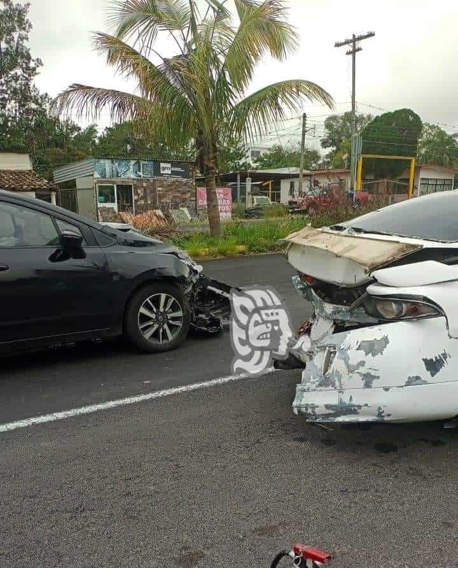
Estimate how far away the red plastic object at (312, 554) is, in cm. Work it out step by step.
Endpoints: (293, 549), (329, 560)
Real size ≈ 13.6 cm
Apparent size = √((329 − 293)² + (560 − 549)²) = 38 px
Focal length ≈ 500 px
Distance = focal length × real size / apparent size = 500 × 13.6 / 38 = 178.9 cm
